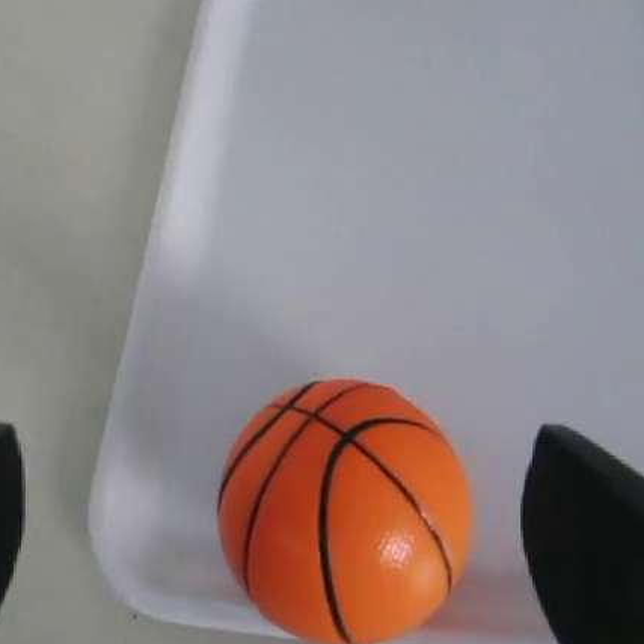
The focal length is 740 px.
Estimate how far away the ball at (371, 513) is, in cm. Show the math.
Actual size ~ 5.4 cm
Edges: (217, 513), (471, 513)
Size in pixels = 471 - 217 = 254 px
Distance from the camera = focal length * actual size / size in pixels = 740 * 5.4 / 254 = 15.7 cm
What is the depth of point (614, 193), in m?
0.237
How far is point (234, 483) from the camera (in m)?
0.161
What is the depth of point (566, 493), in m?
0.105
